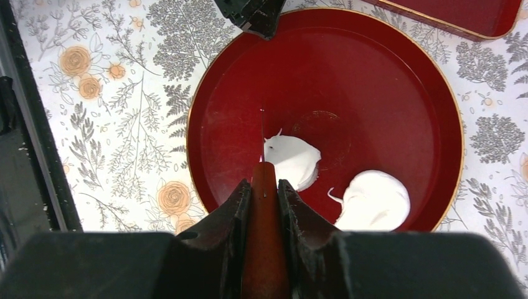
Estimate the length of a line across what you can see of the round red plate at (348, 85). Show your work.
True size ≈ 30.1 cm
Edges: (194, 102), (461, 129)
Size in the image = sqrt((461 - 194)^2 + (129 - 102)^2) = 268 px
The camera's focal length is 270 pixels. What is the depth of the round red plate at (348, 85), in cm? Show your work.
Depth = focal length * true size / size in the image = 270 * 30.1 / 268 = 30.3 cm
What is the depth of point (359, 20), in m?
0.313
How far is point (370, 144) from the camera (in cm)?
31.4
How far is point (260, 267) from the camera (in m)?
0.086
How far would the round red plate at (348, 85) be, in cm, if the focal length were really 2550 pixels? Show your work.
Depth = focal length * true size / size in the image = 2550 * 30.1 / 268 = 286.4 cm
